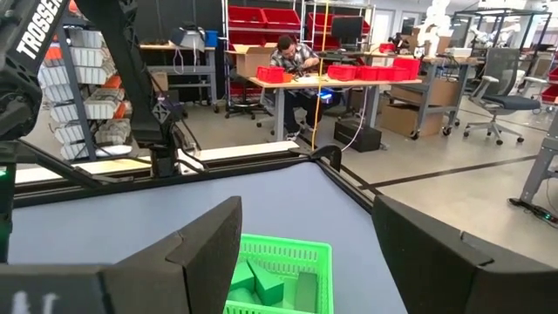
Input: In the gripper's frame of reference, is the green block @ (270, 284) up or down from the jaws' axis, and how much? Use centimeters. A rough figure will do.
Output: 21 cm down.
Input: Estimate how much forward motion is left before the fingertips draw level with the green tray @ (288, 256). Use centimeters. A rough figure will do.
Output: Around 21 cm.
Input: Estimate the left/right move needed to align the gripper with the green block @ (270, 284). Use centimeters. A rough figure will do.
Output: 2 cm left.
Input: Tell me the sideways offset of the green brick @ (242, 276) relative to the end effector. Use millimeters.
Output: 58 mm left.
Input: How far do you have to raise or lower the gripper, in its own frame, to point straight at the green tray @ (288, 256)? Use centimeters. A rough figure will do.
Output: 20 cm down.
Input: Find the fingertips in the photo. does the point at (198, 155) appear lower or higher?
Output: Higher.
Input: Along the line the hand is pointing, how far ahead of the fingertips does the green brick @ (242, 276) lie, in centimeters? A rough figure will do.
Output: Around 18 cm.
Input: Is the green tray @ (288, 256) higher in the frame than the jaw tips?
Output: No.
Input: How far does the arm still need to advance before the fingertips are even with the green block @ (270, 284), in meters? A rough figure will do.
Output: Around 0.17 m.
